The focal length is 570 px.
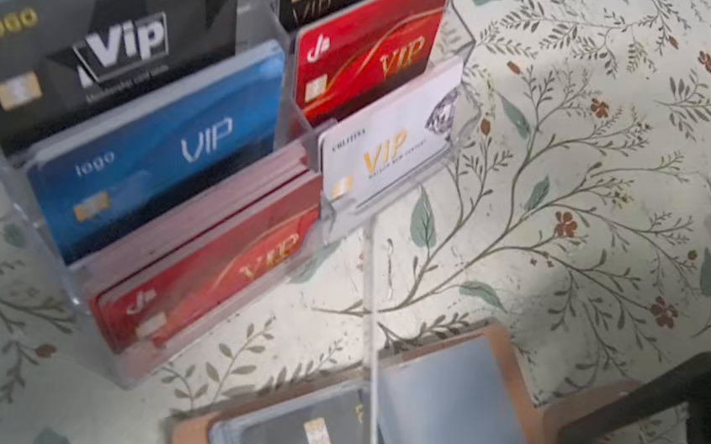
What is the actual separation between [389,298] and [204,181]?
0.322 ft

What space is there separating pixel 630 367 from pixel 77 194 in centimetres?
27.5

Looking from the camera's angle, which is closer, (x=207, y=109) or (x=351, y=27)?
(x=207, y=109)

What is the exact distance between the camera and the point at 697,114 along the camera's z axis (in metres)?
0.399

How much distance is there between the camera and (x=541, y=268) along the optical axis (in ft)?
0.991

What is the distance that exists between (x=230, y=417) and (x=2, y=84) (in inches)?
4.99

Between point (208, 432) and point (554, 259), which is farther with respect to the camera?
point (554, 259)

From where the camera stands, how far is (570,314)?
0.976 feet

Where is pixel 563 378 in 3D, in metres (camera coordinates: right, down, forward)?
(0.106, 0.075, 0.280)

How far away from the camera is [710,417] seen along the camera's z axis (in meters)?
0.236

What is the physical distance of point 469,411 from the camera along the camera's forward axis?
243 mm

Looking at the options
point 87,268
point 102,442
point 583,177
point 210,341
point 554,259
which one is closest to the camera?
point 87,268

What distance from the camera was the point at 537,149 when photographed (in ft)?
1.096

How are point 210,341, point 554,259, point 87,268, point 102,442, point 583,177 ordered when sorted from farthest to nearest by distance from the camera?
point 583,177
point 554,259
point 210,341
point 102,442
point 87,268

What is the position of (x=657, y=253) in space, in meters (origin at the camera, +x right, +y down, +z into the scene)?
(0.182, 0.019, 0.336)

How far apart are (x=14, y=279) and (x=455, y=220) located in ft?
0.648

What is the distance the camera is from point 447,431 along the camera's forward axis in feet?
0.770

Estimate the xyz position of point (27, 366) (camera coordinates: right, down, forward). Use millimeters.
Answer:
(-119, 50, 205)

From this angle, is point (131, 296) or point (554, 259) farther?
point (554, 259)

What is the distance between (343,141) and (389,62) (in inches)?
1.95

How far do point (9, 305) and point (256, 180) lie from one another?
10.2cm

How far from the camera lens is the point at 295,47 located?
8.24 inches

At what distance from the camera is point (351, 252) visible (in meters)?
0.267
